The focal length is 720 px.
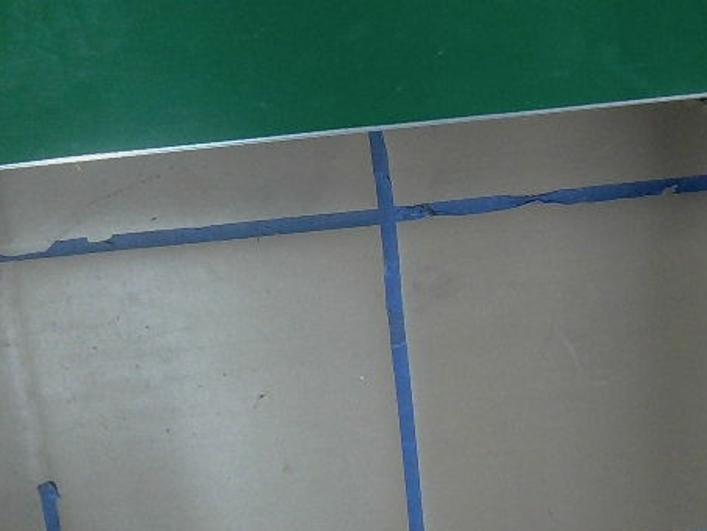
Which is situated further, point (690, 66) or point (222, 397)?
point (222, 397)

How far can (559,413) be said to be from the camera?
0.470 meters

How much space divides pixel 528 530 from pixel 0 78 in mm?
419

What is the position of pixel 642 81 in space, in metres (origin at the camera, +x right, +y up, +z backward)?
(0.150, 0.095, -0.370)

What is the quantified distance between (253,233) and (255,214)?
12mm

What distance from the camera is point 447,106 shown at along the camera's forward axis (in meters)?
0.377

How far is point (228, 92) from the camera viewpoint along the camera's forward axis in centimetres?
38.3

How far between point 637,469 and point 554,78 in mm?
269

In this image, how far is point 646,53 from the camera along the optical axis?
1.209ft

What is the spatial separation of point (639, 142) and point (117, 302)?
347 millimetres

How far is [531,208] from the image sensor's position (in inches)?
17.84

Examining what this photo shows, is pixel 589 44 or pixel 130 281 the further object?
pixel 130 281

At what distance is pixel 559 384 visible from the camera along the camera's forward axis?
46.7 centimetres

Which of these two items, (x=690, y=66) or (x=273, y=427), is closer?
(x=690, y=66)

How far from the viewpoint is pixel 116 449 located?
492mm

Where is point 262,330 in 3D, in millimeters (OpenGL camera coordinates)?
(-59, -42, -474)

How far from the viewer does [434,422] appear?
47.6cm

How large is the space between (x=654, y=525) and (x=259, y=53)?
1.297 feet

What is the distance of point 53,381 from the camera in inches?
19.20

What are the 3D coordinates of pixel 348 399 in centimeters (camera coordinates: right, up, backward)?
(-0.3, -8.9, -47.7)

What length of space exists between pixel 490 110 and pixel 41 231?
0.293 meters
